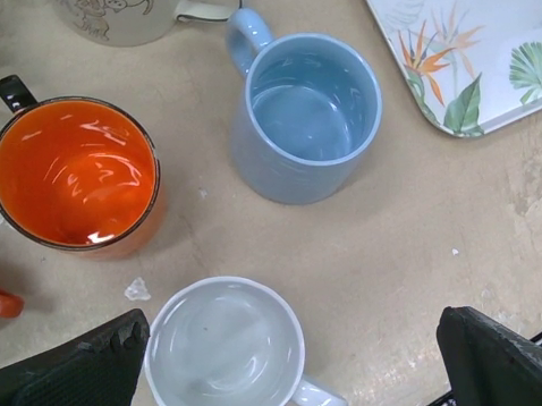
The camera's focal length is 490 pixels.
1. If the blue mug near (310, 106) were exchanged with the white mug near (227, 344), would the blue mug near (310, 106) have to travel leftward in the camera's view?
A: yes
B: no
A
2. If something were placed exactly halfway between the blue mug near (310, 106) and the white mug near (227, 344), would it appear to the right of the blue mug near (310, 106)?
A: yes
B: no
B
3. In a Cartesian frame with y pointing up over the image, would subtracting the y of the blue mug near (310, 106) from the y of the looped handle near (250, 37) give a positive or negative number?
A: negative
B: positive
B
4. If you slide a card upward over the picture from the bottom, which of the white mug near (227, 344) or the blue mug near (310, 106) disappears later?
A: the white mug
B: the blue mug
B
